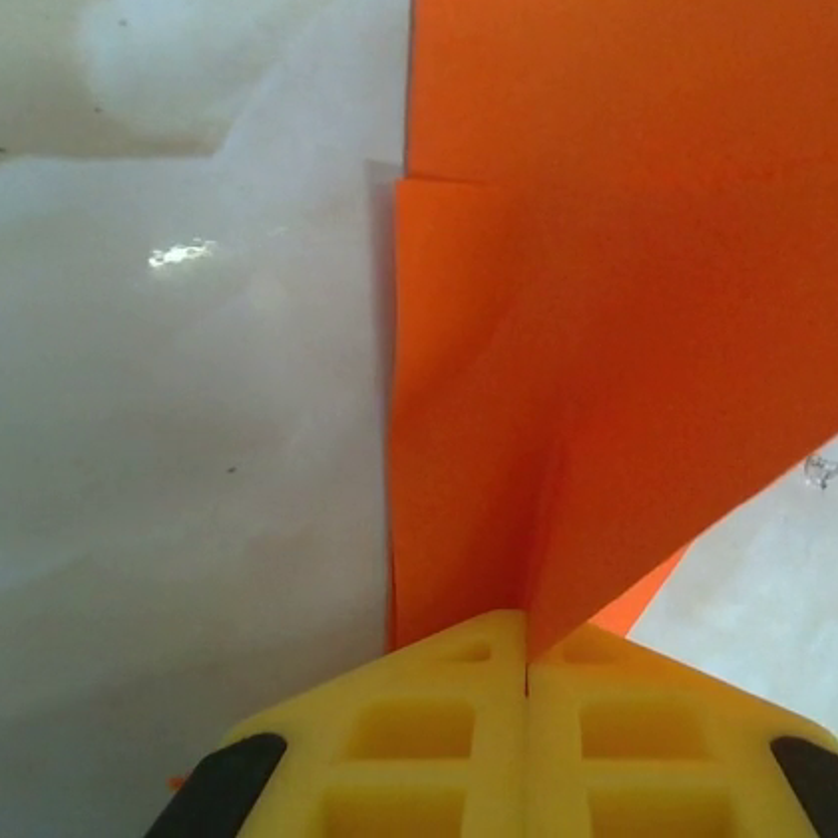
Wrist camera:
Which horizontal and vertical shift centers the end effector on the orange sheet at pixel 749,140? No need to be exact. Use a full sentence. Depth aside, aligning with the orange sheet at pixel 749,140 needs a move of 3 cm to the right and 5 cm up.
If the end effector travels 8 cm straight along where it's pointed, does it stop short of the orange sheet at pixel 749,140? no
